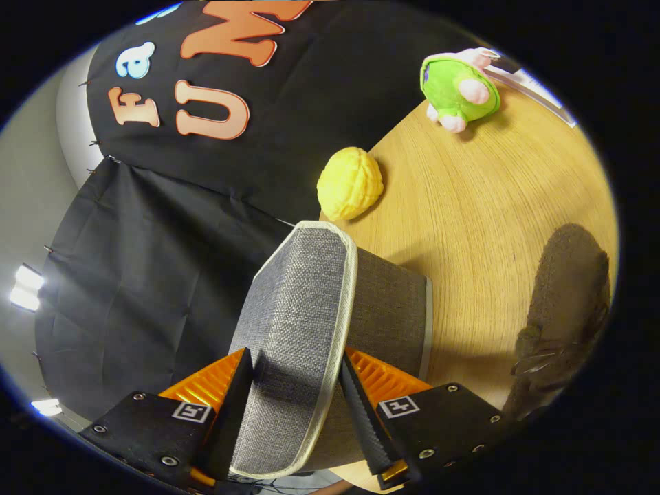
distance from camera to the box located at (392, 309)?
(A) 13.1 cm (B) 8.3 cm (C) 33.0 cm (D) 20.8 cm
(D) 20.8 cm
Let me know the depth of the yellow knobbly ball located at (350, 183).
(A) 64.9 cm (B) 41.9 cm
(B) 41.9 cm
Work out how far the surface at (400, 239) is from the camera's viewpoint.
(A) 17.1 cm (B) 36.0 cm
(B) 36.0 cm
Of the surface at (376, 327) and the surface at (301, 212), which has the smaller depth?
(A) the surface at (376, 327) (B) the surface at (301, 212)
(A) the surface at (376, 327)
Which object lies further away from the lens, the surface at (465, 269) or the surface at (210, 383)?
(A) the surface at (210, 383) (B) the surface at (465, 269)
(B) the surface at (465, 269)
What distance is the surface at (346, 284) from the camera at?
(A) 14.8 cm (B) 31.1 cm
(A) 14.8 cm
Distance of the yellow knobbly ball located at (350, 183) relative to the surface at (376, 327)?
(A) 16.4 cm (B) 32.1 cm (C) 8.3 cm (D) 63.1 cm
(B) 32.1 cm
